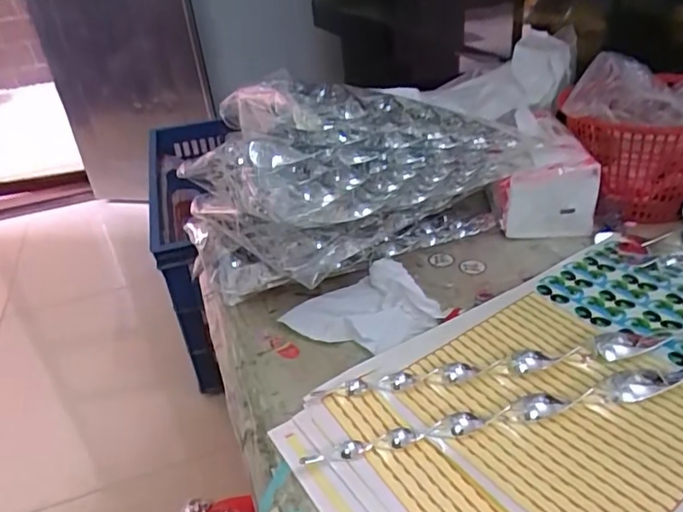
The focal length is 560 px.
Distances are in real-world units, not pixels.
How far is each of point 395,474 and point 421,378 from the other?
8.1cm

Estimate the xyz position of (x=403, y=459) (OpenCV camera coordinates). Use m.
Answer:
(0.042, 0.137, 0.378)

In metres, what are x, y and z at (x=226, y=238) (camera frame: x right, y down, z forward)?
(-0.116, -0.018, 0.565)

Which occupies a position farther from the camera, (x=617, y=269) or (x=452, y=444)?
(x=617, y=269)

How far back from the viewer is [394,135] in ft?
1.876

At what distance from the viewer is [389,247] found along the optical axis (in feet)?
2.002

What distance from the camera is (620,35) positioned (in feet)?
3.044

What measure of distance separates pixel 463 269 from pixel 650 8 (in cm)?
65.1

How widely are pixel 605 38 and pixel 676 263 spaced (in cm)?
52.0

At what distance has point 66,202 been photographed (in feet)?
8.646

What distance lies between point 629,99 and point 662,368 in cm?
32.0

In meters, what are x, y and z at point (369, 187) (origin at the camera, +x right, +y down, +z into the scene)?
(0.027, -0.065, 0.533)

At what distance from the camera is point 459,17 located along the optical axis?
2.440 metres

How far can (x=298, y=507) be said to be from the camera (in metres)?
0.364

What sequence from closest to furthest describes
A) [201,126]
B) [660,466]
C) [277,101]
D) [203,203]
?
[660,466] < [277,101] < [203,203] < [201,126]

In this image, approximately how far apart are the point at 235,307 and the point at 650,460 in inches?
14.21

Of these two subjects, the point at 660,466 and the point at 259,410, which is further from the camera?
the point at 259,410

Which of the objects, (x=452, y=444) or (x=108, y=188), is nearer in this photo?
(x=452, y=444)

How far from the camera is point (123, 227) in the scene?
8.115 ft

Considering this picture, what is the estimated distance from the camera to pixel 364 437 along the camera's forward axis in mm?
391

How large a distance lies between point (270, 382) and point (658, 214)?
18.66 inches

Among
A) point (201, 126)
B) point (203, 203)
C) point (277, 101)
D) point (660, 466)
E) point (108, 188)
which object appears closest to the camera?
point (660, 466)

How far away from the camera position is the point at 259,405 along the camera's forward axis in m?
0.442
